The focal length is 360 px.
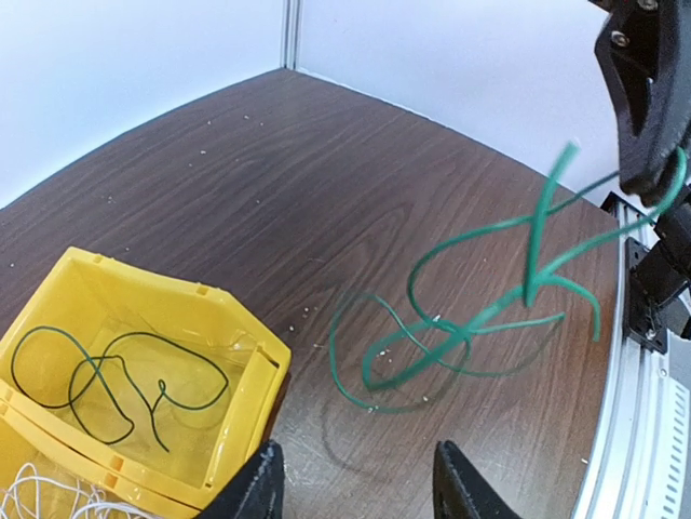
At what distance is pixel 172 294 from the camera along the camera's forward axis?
0.207 metres

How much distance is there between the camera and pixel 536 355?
0.977 ft

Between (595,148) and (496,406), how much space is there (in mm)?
482

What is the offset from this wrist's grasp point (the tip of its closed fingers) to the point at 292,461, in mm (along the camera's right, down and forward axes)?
(-43, 75, 127)

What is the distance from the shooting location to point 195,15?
0.468m

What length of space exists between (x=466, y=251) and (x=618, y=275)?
0.737 ft

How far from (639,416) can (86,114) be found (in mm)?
789

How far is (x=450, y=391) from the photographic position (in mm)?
267

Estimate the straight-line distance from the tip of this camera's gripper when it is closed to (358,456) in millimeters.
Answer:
154

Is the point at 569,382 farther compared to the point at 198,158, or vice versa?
the point at 198,158

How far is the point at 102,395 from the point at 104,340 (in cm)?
4.9

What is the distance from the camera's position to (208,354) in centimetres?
25.8

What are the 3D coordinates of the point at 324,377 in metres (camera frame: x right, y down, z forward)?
(-0.023, 0.080, 0.264)

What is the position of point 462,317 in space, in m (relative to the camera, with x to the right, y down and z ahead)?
(0.097, 0.042, 0.316)

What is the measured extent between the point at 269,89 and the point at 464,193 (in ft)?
1.318

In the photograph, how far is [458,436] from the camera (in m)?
0.244

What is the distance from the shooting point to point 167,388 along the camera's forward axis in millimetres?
235

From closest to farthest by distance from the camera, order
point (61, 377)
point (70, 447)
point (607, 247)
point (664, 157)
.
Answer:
point (664, 157) < point (70, 447) < point (61, 377) < point (607, 247)

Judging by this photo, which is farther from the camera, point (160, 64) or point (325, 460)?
point (160, 64)

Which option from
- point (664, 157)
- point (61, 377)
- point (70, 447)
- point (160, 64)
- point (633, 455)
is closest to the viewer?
point (664, 157)

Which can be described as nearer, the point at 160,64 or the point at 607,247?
the point at 607,247

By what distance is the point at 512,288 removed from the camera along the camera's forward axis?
348mm

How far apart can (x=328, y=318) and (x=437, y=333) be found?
0.307 ft

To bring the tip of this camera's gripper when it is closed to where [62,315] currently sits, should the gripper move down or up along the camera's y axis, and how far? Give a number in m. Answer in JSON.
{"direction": "up", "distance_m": 0.021}

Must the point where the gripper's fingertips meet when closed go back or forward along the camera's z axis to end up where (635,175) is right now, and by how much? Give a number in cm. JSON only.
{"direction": "back", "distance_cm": 2.5}

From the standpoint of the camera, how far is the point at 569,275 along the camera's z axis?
37.2 centimetres

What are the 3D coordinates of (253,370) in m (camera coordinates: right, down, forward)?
(-0.063, 0.061, 0.214)
